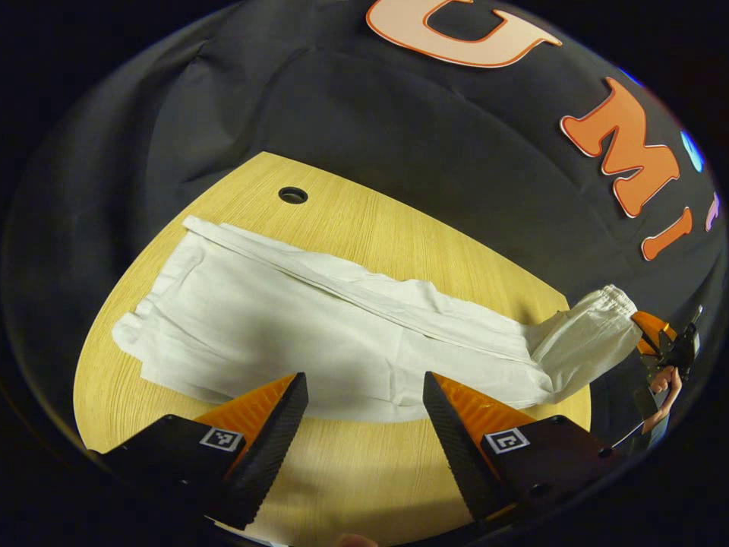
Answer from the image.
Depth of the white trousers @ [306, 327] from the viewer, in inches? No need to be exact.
Close to 11 in.
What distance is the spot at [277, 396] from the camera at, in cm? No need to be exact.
Maybe 10 cm.
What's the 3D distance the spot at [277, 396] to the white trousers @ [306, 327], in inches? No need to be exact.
I'd say 7 in.
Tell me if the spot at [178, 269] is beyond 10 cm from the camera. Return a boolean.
true
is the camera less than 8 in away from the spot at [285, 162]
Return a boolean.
false
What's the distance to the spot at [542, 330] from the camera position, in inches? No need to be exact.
It's 17 in away.
